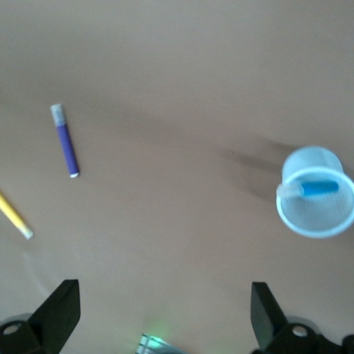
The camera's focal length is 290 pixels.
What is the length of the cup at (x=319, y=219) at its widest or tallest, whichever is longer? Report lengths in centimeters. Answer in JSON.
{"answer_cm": 12.5}

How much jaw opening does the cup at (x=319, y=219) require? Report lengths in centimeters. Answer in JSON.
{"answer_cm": 8.6}

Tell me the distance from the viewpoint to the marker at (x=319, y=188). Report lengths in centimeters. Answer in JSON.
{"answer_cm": 37.6}

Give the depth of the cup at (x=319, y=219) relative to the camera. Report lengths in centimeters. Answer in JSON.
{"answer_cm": 38.3}

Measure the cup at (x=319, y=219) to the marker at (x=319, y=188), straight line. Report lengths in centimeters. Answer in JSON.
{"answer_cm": 4.2}

